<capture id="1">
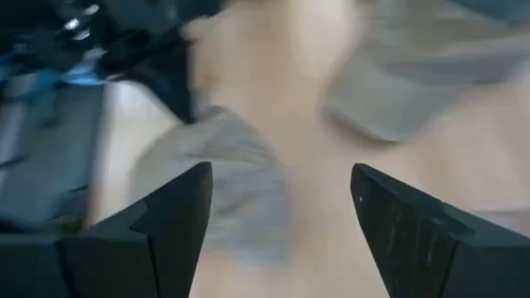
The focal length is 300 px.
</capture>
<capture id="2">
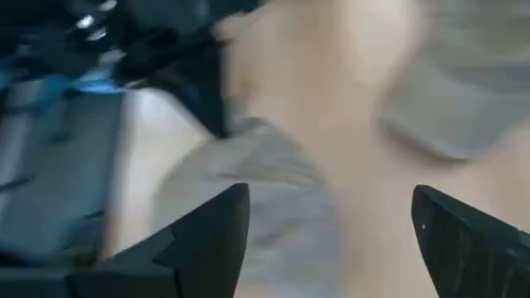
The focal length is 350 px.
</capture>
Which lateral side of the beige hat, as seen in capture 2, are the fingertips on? left
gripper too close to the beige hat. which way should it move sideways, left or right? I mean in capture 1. left
